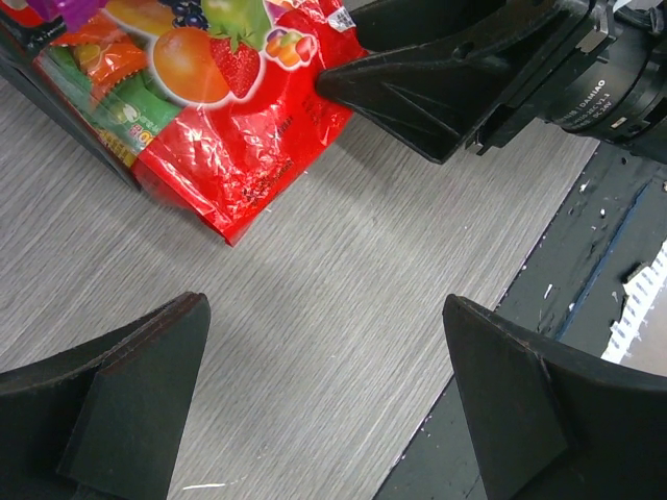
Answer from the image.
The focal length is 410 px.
**Question:** So is the red bag at (240, 115) left of the fingers, or right of them? Return JSON.
**Answer:** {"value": "left"}

**Question:** Measured only along the gripper's pointing direction, how far away from the fingertips is the red bag at (240, 115), in centimetres? Return JSON.
**Answer:** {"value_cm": 9.1}

